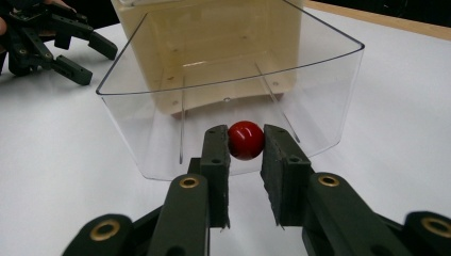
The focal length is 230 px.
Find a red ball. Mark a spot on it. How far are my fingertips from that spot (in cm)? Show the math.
Where the fingertips would meet: at (243, 141), depth ≈ 11.2 cm
Red ball: at (245, 140), depth ≈ 9.7 cm
Ahead = object depth − fingertip depth = 9.7 − 11.2 = -1.5 cm
Right of the fingertips ≈ 0.0 cm
Down from the fingertips ≈ -0.1 cm
Distance = √(ahead² + right² + down²) = √((-1.5)² + 0.0² + (-0.1)²) = 1.5 cm
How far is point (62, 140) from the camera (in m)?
0.224
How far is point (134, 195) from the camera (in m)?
0.168
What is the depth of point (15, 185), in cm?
18.7
